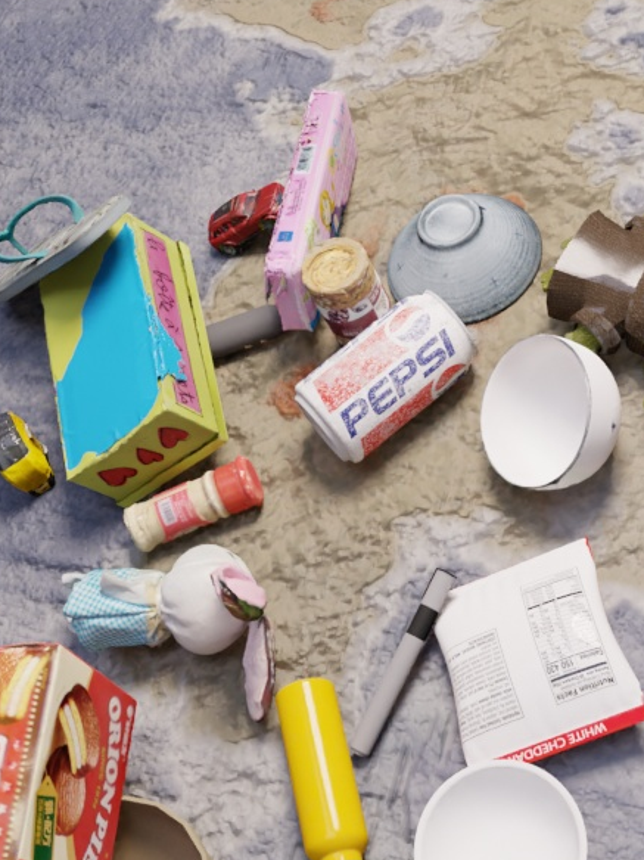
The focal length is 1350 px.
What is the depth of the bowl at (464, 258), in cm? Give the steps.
Endpoints: (387, 259), (541, 258)
Physical size ≈ 12.9 cm
Size in the image = √((541 − 387)² + (259 − 258)²) = 154 px
Depth = focal length × physical size ÷ size in the image = 1350 × 12.9 ÷ 154 = 113.1 cm
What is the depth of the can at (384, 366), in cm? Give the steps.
Endpoints: (316, 431), (457, 315)
Physical size ≈ 14.4 cm
Size in the image = √((457 − 316)² + (431 − 315)²) = 183 px
Depth = focal length × physical size ÷ size in the image = 1350 × 14.4 ÷ 183 = 106.2 cm
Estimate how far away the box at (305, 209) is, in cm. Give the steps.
Endpoints: (344, 97), (282, 328)
Physical size ≈ 20.7 cm
Size in the image = √((344 − 282)² + (328 − 97)²) = 239 px
Depth = focal length × physical size ÷ size in the image = 1350 × 20.7 ÷ 239 = 116.9 cm
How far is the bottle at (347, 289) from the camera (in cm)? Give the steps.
Endpoints: (319, 244), (367, 327)
Physical size ≈ 7.8 cm
Size in the image = √((367 − 319)² + (327 − 244)²) = 96 px
Depth = focal length × physical size ÷ size in the image = 1350 × 7.8 ÷ 96 = 109.7 cm
